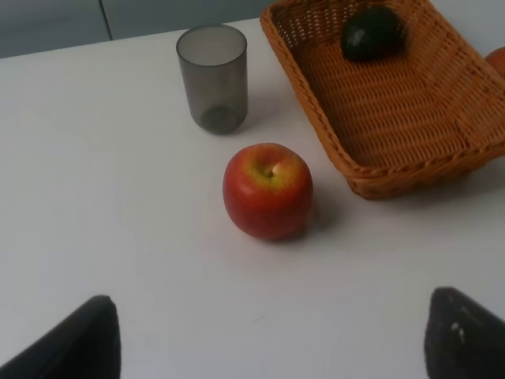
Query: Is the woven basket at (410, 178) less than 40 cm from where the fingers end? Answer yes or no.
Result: yes
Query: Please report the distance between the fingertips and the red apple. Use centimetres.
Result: Roughly 25 cm.
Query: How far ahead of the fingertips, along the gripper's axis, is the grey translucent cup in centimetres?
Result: 35 cm in the pointing direction.
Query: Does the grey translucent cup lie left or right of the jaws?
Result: left
